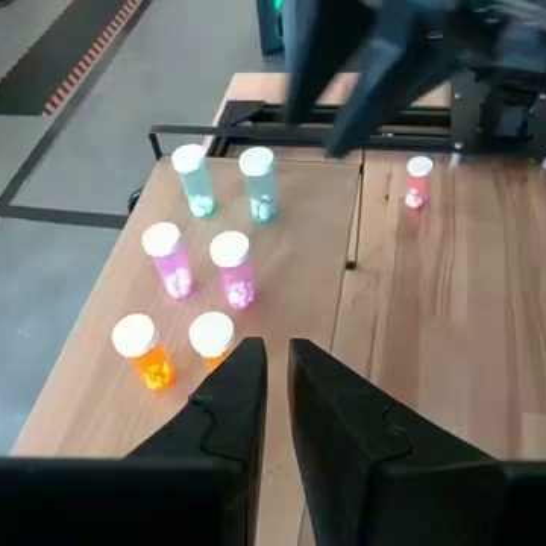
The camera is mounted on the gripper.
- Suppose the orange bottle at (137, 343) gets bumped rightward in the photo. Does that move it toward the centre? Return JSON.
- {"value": "yes"}
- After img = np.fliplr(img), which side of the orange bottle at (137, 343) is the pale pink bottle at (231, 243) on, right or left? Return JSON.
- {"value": "left"}
